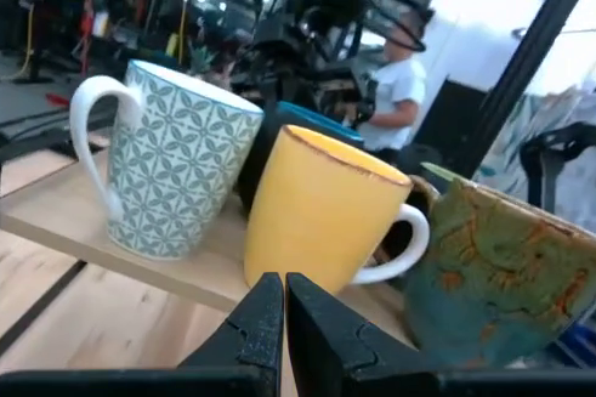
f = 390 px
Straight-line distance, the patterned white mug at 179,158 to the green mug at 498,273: 7.9 inches.
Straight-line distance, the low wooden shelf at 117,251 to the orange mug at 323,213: 5.4 inches.
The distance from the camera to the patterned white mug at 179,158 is 8.9 inches.
